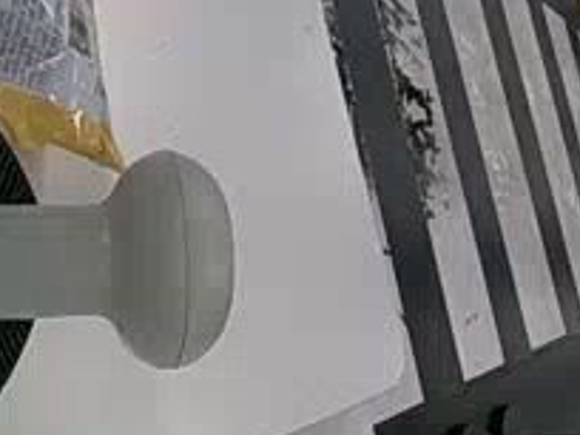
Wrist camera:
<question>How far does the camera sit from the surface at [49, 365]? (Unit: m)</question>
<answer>~0.290 m</answer>
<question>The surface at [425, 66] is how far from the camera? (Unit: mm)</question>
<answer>~2777 mm</answer>
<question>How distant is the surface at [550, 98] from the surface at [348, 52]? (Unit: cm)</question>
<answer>~242.8 cm</answer>
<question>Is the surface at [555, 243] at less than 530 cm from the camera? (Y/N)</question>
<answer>Y</answer>
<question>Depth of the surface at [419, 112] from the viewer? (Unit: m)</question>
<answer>~2.604 m</answer>
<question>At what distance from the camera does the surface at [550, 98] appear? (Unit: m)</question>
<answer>~4.214 m</answer>
